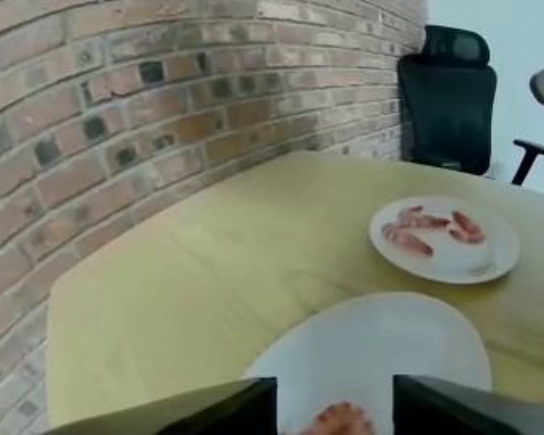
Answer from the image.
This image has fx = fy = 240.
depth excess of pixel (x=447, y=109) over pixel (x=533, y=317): 76.0 centimeters
